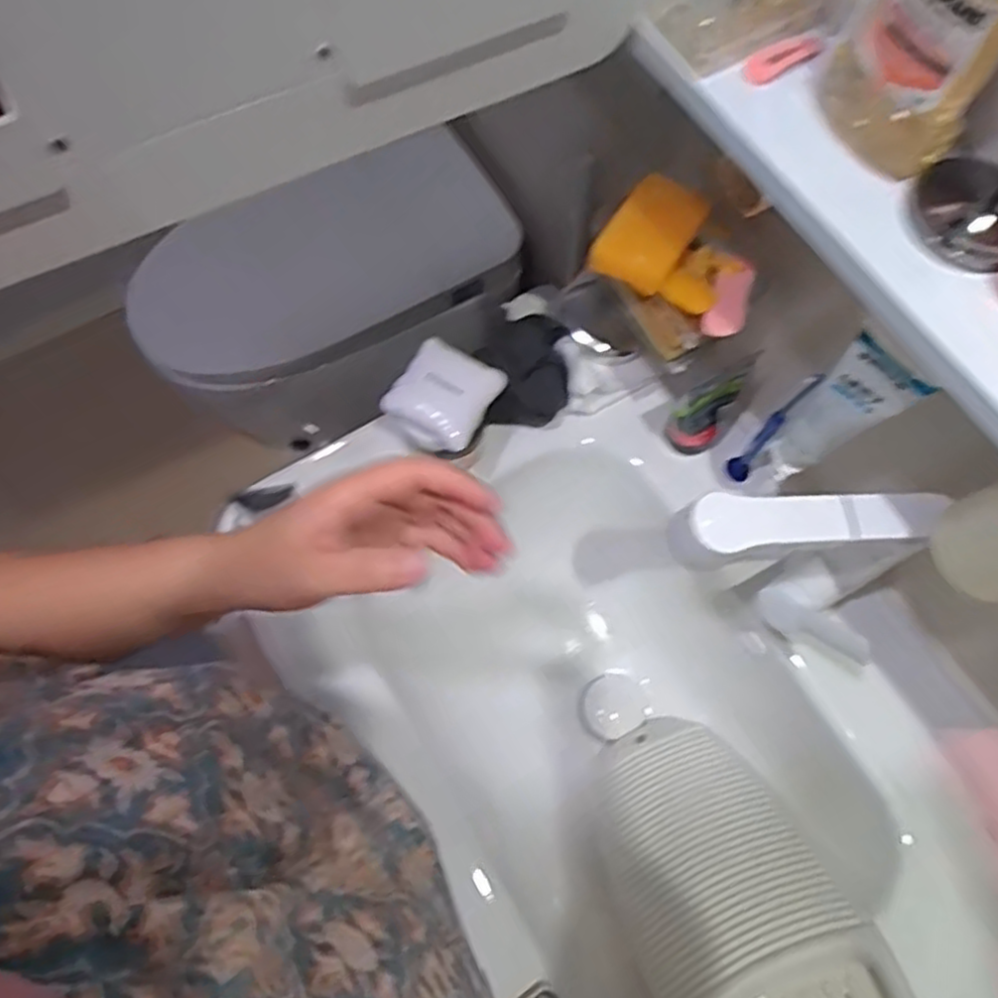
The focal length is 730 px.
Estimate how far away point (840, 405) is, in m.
0.475
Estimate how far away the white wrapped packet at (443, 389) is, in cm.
62.3
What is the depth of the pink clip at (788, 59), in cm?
41.3
